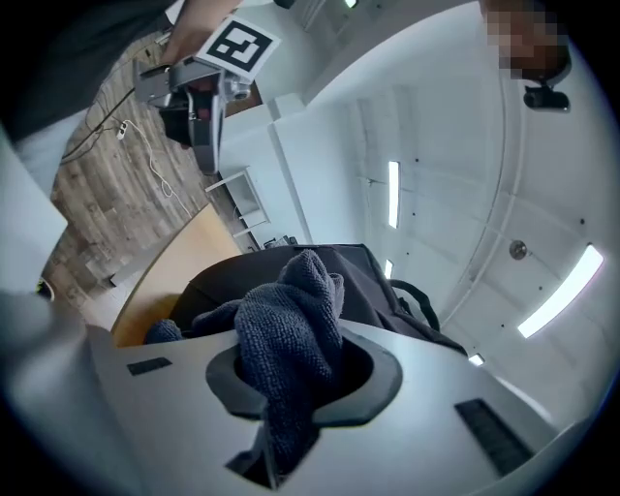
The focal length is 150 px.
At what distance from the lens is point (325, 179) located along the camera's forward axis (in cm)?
319.6

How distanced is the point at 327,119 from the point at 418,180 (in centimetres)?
215.9

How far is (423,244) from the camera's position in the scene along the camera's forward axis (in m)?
2.631

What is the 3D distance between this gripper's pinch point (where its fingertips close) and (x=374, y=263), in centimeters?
20.3

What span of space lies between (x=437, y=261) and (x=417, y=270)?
27.35 inches

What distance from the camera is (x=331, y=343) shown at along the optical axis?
0.070m

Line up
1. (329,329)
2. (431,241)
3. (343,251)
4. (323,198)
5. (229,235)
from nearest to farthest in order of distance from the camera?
(329,329) → (343,251) → (229,235) → (431,241) → (323,198)

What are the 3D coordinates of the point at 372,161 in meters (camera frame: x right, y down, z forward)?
(1.449, -1.883, 2.836)

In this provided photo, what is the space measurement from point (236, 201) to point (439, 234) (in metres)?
4.236

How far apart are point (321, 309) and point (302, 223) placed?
368.6 centimetres

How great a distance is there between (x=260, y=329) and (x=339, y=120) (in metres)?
3.728

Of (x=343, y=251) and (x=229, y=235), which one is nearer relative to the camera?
(x=343, y=251)

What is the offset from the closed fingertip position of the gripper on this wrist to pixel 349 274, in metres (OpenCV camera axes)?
(0.057, -0.019, 0.062)

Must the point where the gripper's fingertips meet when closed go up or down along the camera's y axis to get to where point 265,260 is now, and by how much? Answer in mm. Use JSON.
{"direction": "up", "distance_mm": 33}

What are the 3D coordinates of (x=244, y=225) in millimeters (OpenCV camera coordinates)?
(-1512, -503, 3370)

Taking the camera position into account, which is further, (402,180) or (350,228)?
(350,228)

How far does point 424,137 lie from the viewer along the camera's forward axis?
1.627 metres

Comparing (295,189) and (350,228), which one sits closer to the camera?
(295,189)

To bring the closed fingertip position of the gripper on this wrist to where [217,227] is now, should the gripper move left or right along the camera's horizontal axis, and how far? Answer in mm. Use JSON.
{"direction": "left", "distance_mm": 319}

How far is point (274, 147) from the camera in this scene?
263.3 cm

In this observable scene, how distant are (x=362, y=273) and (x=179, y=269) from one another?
1.155 ft

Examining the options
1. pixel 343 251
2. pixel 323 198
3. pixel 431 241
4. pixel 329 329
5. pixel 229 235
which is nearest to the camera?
pixel 329 329

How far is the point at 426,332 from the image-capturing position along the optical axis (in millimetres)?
155

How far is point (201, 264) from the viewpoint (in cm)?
32.3

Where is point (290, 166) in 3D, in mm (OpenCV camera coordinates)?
(-362, -1697, 2878)

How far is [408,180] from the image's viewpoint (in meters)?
2.341

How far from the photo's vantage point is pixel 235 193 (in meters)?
2.965
